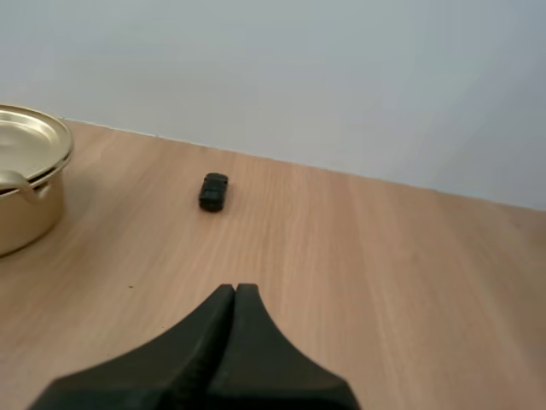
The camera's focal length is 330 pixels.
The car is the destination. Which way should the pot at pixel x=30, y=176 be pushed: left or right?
right
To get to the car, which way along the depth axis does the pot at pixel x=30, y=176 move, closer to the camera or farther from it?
farther
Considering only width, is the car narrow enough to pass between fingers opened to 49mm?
yep
